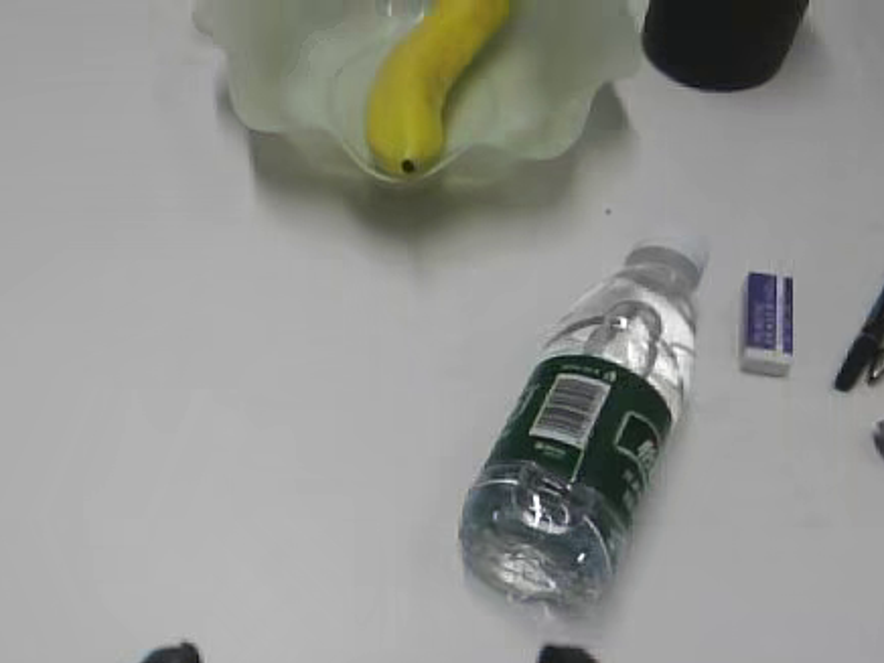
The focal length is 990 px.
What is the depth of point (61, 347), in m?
0.455
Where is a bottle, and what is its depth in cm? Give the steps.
Position in the image: (586, 451)
Opposite edges: (521, 395), (661, 454)
Apparent size = √((661 − 521)² + (454 − 395)²) = 152 px
Real size ≈ 5.6 cm
Distance = focal length × real size ÷ apparent size = 990 × 5.6 ÷ 152 = 36.5 cm
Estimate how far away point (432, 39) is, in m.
0.498
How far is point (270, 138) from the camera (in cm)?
52.5
